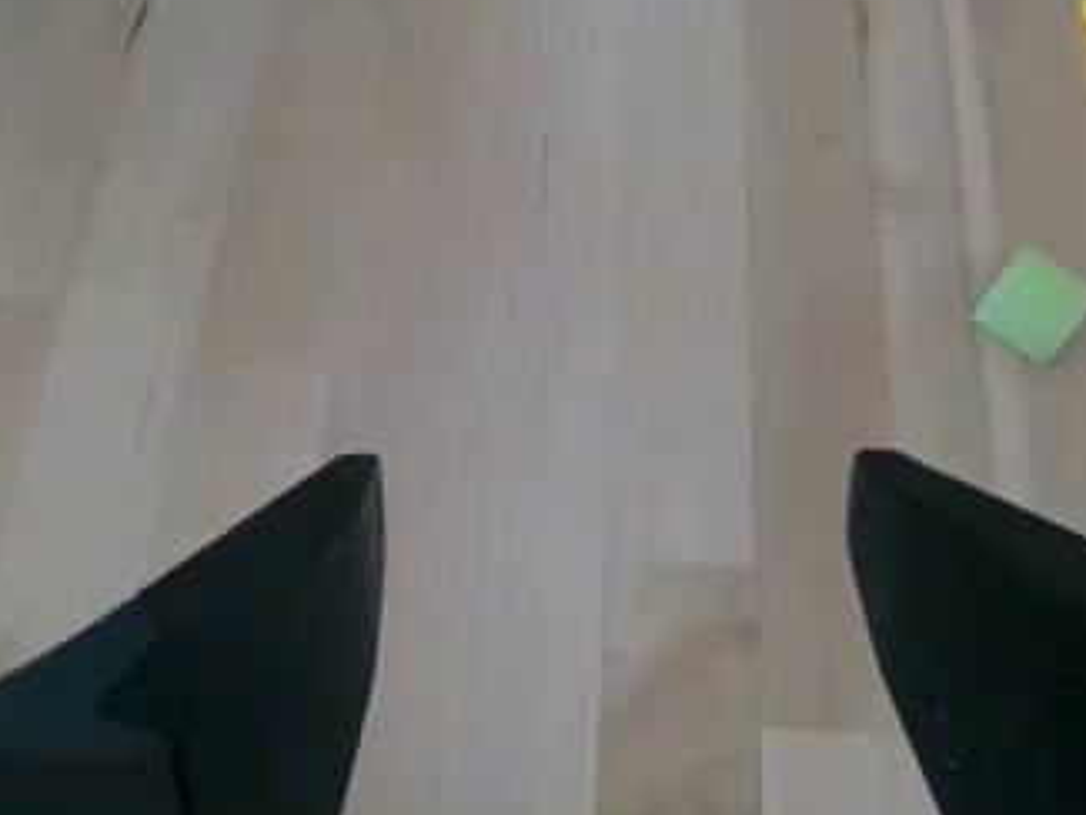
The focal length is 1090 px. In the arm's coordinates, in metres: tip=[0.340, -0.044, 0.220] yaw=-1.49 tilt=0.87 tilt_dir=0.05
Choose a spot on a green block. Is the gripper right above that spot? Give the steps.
Green block: at (1037, 302)
Going straight down, the gripper lands at: (522, 786)
Gap right in the picture ≈ 0.177 m
Gap up in the picture ≈ 0.154 m
Picture right, in the arm's axes = (cos(yaw), sin(yaw)) = (cos(-1.49), sin(-1.49)) = (0.081, -0.997)
Picture up, in the arm's axes = (-sin(yaw), cos(yaw)) = (0.997, 0.081)
Move = gap right * picture right + gap up * picture up = 0.177 * (0.081, -0.997) + 0.154 * (0.997, 0.081) = (0.168, -0.164) m
Goal = tip + move = (0.340, -0.044) + (0.168, -0.164) = (0.508, -0.208) m
Length of the move = sqrt(0.168^2 + (-0.164)^2) = 0.235 m
Lined up (within 0.02 m)? 0.235 >= 0.02, so no
